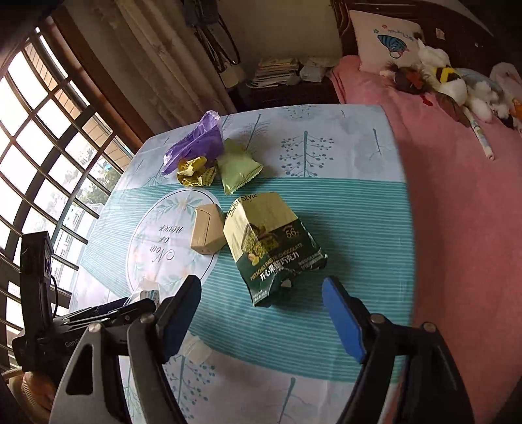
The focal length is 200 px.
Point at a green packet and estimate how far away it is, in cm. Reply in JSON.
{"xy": [271, 241], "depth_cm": 17.5}
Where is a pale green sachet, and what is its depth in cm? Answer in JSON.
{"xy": [237, 168], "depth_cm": 28.0}
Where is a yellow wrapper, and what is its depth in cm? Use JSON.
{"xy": [194, 171], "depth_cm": 28.8}
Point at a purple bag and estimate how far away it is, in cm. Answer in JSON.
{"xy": [196, 143], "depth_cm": 27.4}
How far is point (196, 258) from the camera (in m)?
0.251
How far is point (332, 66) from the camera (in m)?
0.734
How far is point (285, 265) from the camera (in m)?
0.164
